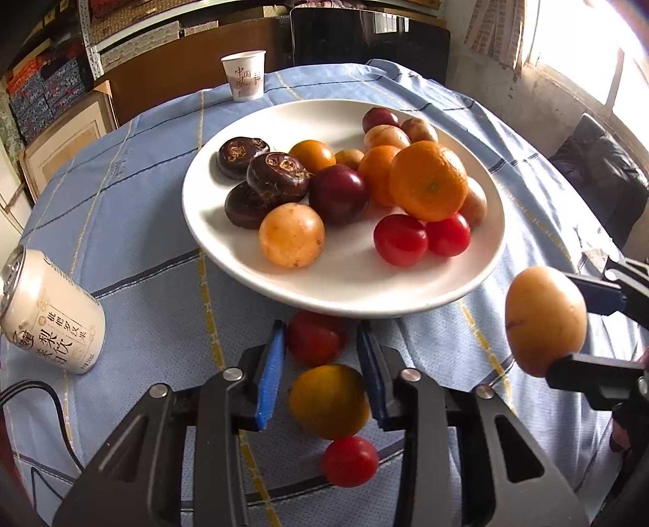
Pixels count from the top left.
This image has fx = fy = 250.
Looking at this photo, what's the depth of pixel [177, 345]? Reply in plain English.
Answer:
It's roughly 13.1cm from the lens.
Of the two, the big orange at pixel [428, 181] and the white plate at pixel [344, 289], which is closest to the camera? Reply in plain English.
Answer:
Pretty sure it's the big orange.
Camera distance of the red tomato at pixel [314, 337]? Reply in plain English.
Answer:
The camera is 11.8cm from the red tomato at pixel [314, 337].
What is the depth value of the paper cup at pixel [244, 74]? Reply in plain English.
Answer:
28.8cm.
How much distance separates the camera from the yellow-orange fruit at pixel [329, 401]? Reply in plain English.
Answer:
Approximately 9.2cm.
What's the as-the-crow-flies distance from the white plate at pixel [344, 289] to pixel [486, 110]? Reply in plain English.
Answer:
Around 45.8cm.
